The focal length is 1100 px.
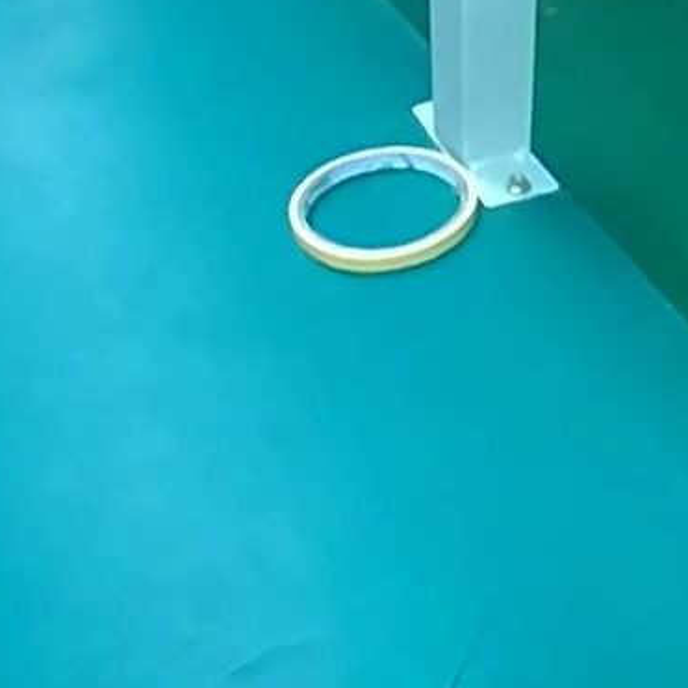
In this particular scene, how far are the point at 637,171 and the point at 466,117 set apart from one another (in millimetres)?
1190

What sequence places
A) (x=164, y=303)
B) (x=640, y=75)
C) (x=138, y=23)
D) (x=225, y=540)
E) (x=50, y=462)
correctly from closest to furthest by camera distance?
(x=225, y=540)
(x=50, y=462)
(x=164, y=303)
(x=138, y=23)
(x=640, y=75)

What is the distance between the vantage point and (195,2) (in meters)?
0.737

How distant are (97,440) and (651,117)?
1.349 m

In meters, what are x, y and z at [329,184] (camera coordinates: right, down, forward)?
(-0.007, -0.078, 0.561)

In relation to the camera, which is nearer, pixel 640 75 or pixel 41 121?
pixel 41 121

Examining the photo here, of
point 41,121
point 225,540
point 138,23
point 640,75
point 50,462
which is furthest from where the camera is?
point 640,75

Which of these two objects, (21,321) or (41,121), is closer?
(21,321)

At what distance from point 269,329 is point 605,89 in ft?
4.062

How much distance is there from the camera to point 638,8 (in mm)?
1541

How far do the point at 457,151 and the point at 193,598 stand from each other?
0.277 m

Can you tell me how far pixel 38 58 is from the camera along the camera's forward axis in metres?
0.685

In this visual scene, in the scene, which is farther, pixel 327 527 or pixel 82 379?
pixel 82 379

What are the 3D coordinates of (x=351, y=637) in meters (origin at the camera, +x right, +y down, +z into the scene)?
(0.002, 0.102, 0.375)

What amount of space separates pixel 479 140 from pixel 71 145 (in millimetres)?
219

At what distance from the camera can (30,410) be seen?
0.476 metres

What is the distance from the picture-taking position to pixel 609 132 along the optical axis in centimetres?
163.8

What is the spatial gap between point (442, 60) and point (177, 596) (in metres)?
0.297

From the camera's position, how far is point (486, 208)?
21.12 inches

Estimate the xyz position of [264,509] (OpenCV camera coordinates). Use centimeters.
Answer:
(-3.0, 6.3, 42.1)

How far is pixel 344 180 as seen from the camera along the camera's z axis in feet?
1.844

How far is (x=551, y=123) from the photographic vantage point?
1.626 metres

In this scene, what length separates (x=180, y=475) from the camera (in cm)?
43.8
